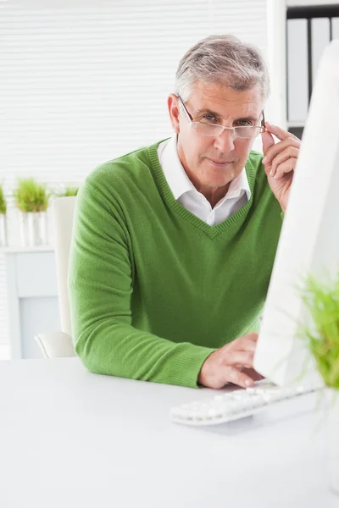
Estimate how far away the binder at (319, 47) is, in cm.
294.7
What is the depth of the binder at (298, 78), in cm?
295.4
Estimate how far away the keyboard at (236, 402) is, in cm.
136.0
